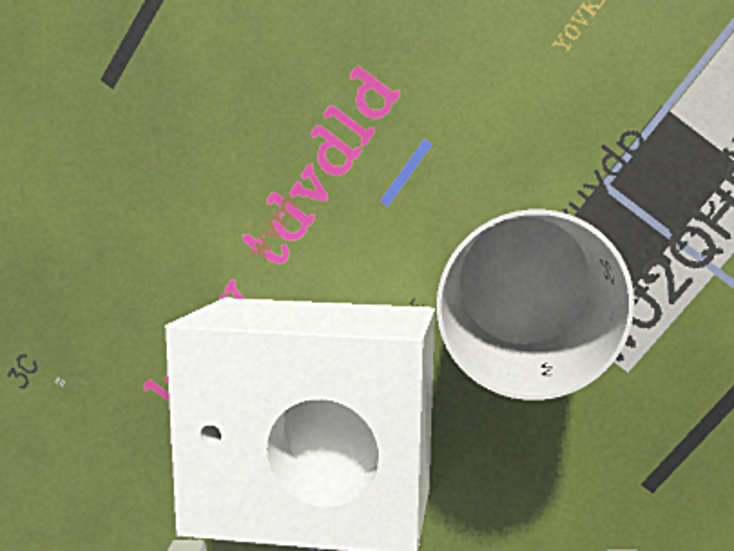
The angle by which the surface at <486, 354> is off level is 85°.
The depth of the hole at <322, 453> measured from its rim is 1.6cm.
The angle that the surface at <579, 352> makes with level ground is 85°.
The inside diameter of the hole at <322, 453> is 3.0cm.
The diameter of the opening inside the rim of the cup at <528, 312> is 4.3cm.
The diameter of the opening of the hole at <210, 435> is 0.6cm.
